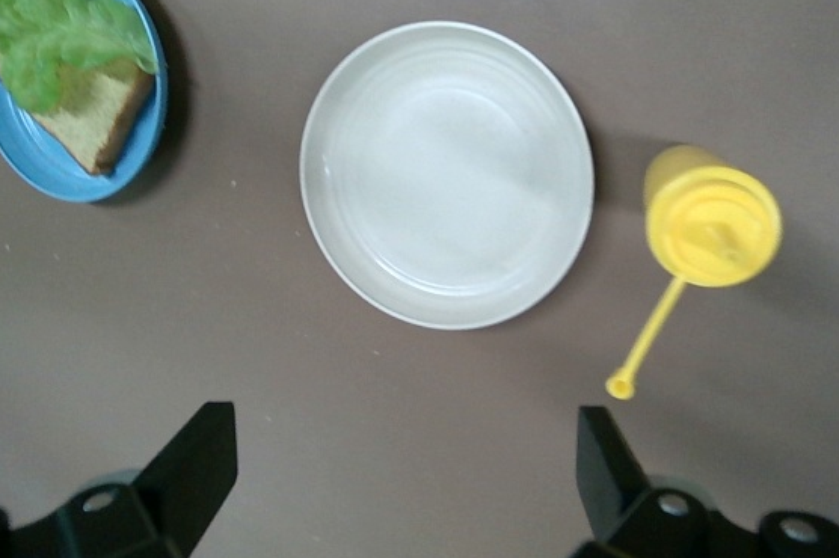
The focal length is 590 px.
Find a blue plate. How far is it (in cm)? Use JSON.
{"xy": [35, 154], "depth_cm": 49.6}
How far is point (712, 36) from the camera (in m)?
0.336
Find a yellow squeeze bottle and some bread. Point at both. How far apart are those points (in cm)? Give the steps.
Yellow squeeze bottle: at (712, 225), depth ~ 20.9 cm
Bread: at (92, 121), depth ~ 46.1 cm
Gap in the image plane ~ 38.6 cm
Depth gap = 46.1 - 20.9 = 25.2 cm
Straight-line distance = sqrt(gap in the image plane**2 + depth gap**2) = sqrt(38.6**2 + 25.2**2) = 46.1 cm
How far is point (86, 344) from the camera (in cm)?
53.5
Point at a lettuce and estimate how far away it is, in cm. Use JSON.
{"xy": [35, 14], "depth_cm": 44.1}
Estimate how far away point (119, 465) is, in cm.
54.7
